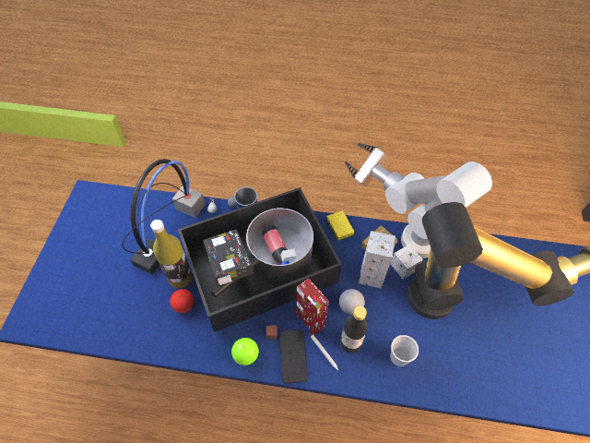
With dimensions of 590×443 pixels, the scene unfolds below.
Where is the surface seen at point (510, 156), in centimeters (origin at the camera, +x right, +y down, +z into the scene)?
(117.0, -35.3, 256.2)

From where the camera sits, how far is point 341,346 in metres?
1.333

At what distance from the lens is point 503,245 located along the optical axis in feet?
3.791

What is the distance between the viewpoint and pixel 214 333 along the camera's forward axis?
4.460 ft

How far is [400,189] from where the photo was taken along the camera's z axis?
1.413 metres

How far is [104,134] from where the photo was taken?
2512 mm

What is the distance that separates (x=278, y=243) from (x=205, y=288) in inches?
10.35

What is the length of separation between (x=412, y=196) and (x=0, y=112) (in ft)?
7.413

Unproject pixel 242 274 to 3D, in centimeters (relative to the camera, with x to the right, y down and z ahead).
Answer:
(-14.3, 14.5, 129.3)

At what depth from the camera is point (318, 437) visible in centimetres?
179.5

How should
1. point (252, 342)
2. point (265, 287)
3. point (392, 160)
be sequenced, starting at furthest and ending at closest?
point (392, 160)
point (265, 287)
point (252, 342)

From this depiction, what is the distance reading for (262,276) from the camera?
1.449m

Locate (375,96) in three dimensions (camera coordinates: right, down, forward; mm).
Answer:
(481, -745, 2812)

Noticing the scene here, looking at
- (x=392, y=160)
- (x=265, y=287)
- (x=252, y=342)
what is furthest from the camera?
(x=392, y=160)

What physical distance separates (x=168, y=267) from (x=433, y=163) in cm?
169.4

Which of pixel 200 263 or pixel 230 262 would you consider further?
pixel 200 263

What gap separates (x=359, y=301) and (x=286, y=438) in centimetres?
77.6

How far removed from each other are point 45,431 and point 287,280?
3.858 ft

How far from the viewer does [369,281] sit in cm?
142.2

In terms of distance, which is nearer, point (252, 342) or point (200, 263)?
point (252, 342)

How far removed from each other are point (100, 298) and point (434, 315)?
0.991 metres

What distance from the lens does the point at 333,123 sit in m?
2.691

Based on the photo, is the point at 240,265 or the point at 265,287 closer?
the point at 240,265
